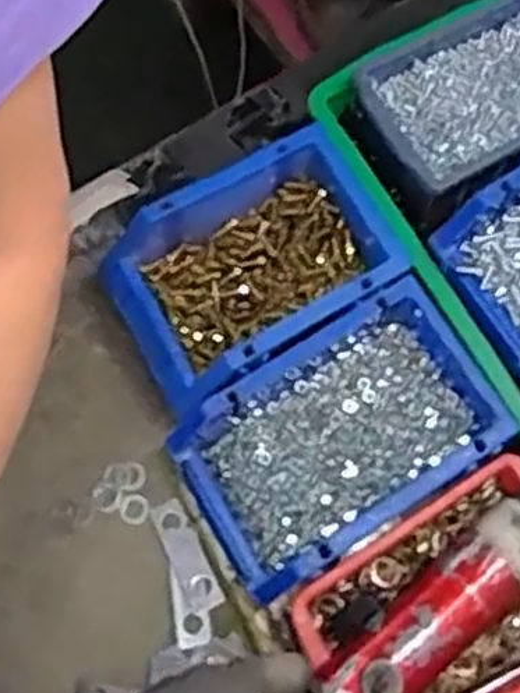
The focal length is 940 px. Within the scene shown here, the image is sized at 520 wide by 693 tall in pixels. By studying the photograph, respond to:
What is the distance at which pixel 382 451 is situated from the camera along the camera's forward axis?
53.0 centimetres

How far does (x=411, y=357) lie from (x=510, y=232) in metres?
0.090

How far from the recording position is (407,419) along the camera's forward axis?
532 millimetres

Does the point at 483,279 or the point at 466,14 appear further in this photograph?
the point at 466,14

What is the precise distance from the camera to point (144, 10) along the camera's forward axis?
4.520ft

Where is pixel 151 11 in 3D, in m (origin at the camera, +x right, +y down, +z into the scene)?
(-0.167, -0.507, 1.379)

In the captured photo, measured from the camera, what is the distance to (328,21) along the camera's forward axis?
100.5cm

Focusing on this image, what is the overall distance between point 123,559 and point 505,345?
24.2 centimetres

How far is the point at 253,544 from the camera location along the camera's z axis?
0.530 metres

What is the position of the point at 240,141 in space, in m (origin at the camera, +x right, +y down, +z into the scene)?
(-0.013, -0.137, 0.617)

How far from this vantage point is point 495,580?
471 millimetres

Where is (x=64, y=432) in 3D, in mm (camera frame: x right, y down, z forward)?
(-113, 47, 575)

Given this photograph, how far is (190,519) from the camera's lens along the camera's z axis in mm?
561

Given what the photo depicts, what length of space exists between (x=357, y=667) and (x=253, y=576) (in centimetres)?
7.7

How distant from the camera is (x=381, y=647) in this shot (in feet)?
1.530

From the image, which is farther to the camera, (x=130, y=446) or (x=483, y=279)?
(x=130, y=446)

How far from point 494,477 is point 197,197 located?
0.739 ft

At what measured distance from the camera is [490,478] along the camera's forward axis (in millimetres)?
526

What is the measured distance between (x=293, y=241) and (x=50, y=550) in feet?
0.724

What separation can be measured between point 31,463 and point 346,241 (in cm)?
22.2
